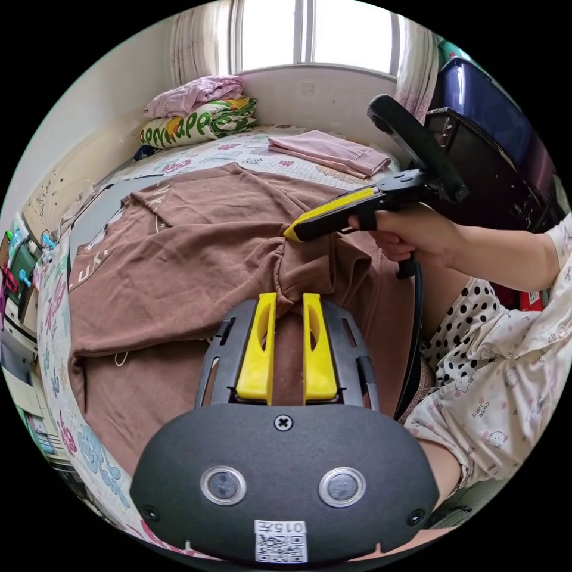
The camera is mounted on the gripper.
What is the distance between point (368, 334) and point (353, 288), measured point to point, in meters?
I'd say 0.083 meters.
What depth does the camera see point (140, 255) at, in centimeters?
The depth is 32.2 centimeters.
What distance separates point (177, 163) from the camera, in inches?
Approximately 30.2 inches.
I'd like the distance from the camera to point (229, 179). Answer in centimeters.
That's 49.4 centimeters.
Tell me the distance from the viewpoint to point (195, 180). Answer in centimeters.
Estimated at 50.1 centimeters.
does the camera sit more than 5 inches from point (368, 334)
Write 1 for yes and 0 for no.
1
